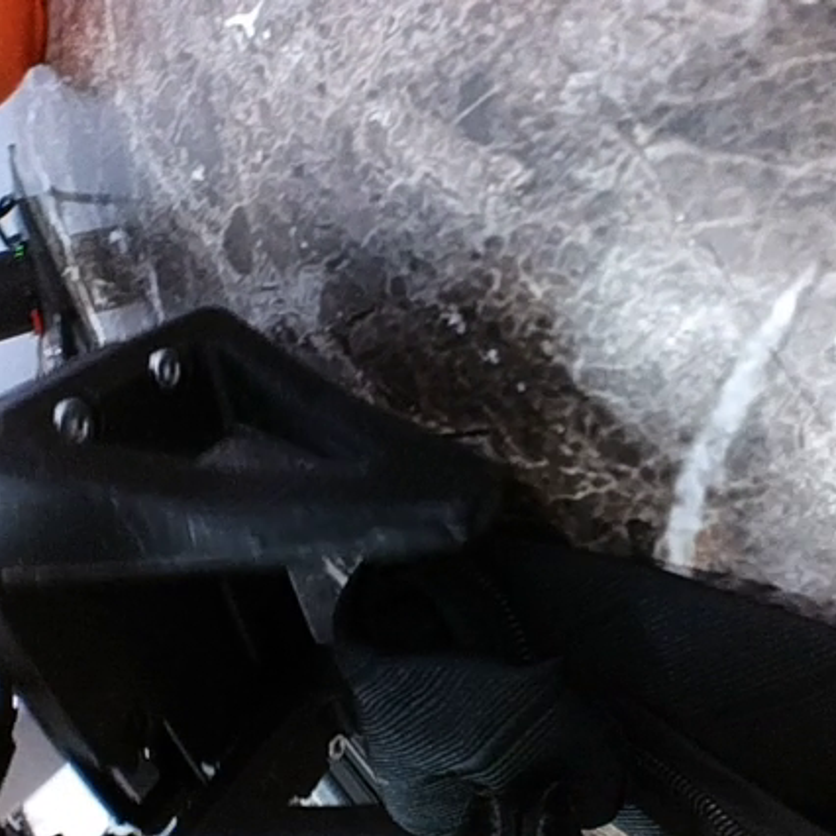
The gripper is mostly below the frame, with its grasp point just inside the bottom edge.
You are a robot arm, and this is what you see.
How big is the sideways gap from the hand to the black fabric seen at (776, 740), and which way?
3.0 cm right

